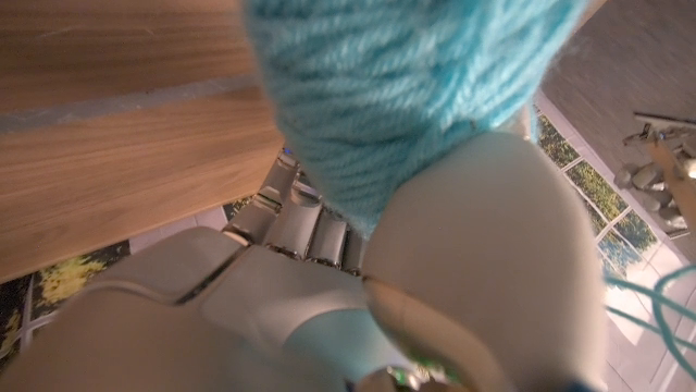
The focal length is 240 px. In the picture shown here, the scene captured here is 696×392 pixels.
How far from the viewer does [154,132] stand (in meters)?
0.288

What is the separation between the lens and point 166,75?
9.69 inches

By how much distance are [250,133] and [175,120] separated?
97 mm

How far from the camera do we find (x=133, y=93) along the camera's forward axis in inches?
9.58

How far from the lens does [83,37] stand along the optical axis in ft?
0.635

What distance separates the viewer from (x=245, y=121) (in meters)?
0.344

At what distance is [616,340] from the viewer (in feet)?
1.872

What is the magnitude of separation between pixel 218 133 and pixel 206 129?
1.7 centimetres

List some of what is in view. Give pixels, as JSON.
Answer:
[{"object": "skein", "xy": [402, 99]}]

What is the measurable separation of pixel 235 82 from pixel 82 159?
0.185m

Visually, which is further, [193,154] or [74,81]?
[193,154]

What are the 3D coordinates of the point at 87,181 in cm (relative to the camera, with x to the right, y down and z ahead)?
(-32.2, -2.6, 29.4)

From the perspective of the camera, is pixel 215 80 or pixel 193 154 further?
pixel 193 154

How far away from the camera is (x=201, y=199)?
434 mm

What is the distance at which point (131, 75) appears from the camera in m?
0.230

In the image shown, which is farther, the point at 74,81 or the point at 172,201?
the point at 172,201

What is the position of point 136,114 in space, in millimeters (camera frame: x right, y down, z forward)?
(-233, -89, 261)

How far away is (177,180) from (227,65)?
0.637 feet
